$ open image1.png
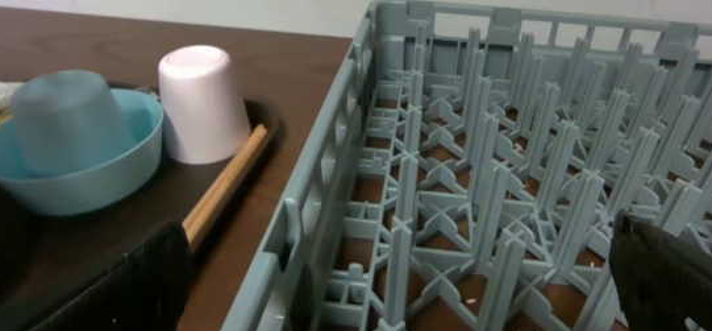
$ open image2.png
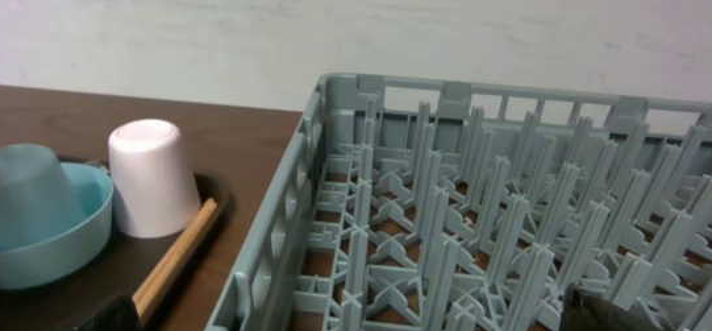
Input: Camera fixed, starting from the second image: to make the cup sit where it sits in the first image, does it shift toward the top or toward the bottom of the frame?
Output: toward the top
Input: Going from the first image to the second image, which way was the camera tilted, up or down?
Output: up
